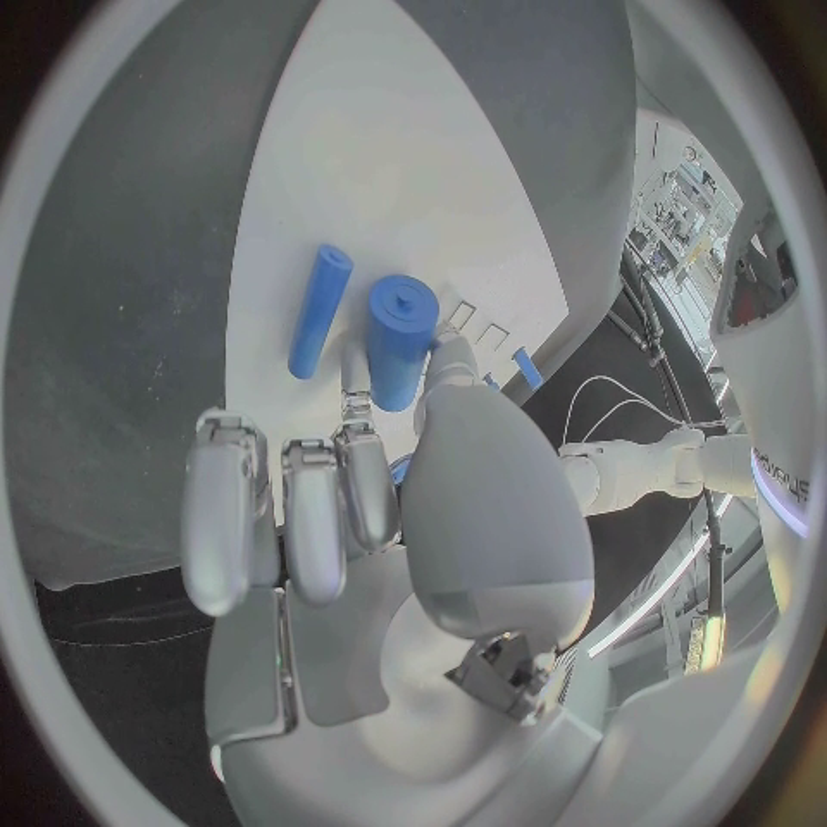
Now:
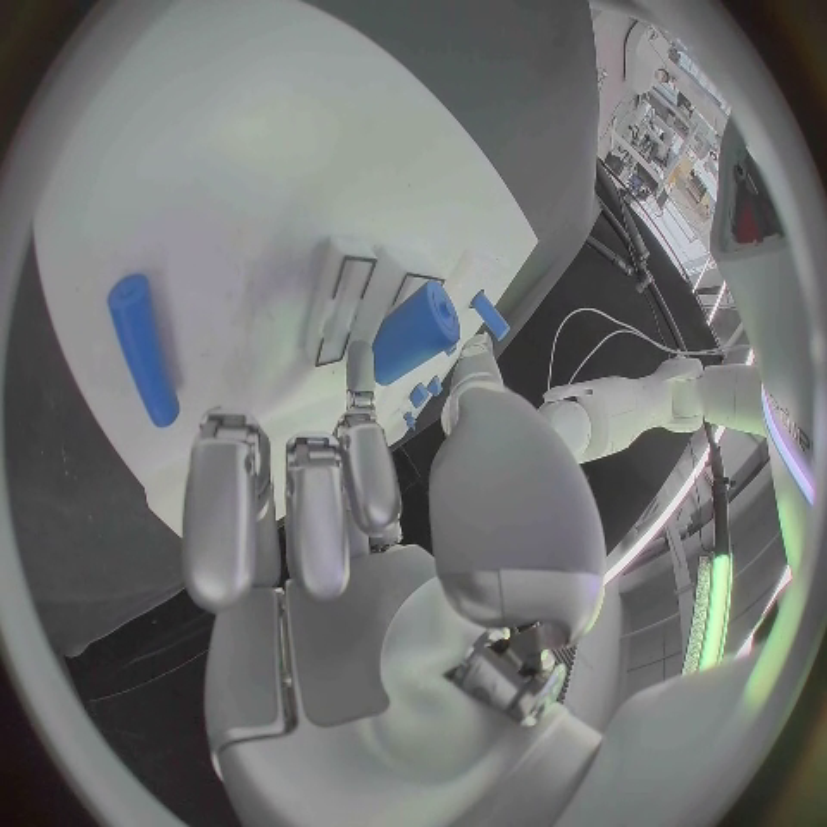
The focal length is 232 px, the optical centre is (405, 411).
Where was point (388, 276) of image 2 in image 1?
[476, 322]
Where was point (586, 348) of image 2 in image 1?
[600, 413]
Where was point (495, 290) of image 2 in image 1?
[532, 348]
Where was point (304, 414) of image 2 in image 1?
[375, 417]
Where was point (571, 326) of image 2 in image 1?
[587, 391]
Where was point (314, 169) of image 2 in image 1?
[455, 235]
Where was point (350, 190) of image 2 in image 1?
[468, 255]
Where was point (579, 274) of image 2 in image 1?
[599, 344]
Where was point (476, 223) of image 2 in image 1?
[530, 293]
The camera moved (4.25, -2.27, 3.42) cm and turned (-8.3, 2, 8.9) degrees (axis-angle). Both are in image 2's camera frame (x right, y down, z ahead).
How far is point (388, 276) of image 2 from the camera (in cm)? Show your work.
Match in image 1: (476, 322)
Lens distortion: too large to triangulate
Estimated depth ≈ 11.1 cm
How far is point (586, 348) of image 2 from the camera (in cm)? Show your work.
Match in image 1: (600, 413)
Lens distortion: too large to triangulate
Estimated depth ≈ 52.0 cm
